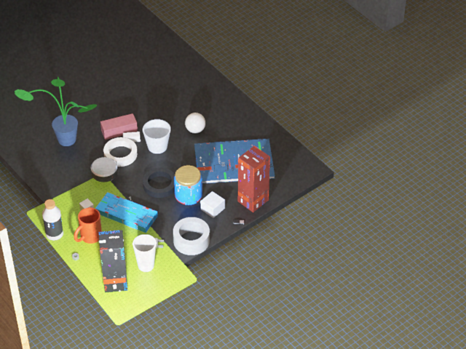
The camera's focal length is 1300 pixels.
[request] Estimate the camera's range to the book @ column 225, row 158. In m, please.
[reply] 4.24
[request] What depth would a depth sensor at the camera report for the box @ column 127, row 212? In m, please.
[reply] 4.06
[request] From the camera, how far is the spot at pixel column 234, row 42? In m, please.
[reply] 5.68
